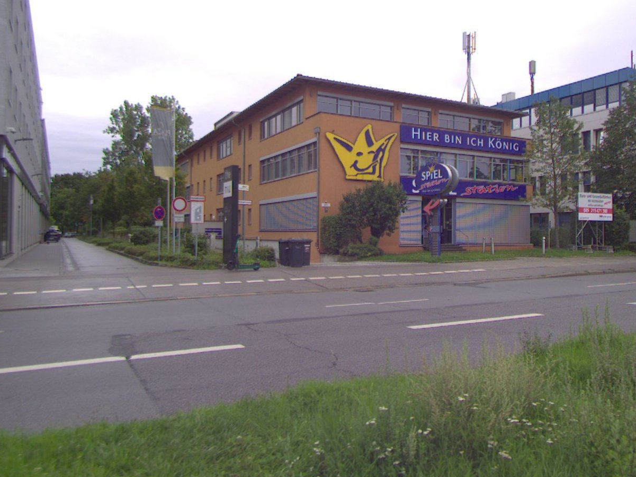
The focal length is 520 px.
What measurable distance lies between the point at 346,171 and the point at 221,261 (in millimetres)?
13223

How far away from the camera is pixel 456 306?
35.0 ft

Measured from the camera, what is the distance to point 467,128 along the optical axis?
34484 millimetres

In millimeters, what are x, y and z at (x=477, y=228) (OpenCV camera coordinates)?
(11007, -634, 35170)

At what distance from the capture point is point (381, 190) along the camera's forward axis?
91.5 ft

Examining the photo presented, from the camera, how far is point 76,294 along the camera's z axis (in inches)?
518

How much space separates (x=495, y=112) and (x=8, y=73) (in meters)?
31.0

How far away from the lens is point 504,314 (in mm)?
9422

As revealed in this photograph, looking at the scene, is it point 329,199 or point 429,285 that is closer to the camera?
point 429,285

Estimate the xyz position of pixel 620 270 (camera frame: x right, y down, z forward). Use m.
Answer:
(11.95, 1.21, 19.84)

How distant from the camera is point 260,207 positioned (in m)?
38.3

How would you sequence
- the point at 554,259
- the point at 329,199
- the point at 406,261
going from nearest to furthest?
the point at 406,261 < the point at 554,259 < the point at 329,199

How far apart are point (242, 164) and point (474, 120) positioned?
18.5m

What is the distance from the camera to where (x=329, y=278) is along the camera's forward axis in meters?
16.5

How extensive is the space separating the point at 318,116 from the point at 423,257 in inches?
430

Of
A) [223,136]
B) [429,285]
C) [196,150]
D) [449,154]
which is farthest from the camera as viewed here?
[196,150]

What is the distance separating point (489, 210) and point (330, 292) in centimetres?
2498

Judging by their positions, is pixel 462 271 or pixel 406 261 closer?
pixel 462 271

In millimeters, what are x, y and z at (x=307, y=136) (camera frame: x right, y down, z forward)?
(-570, -5851, 30931)

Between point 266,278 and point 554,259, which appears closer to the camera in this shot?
point 266,278

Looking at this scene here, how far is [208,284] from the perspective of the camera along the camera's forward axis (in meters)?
15.1

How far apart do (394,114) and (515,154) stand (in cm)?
962

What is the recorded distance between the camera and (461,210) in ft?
113
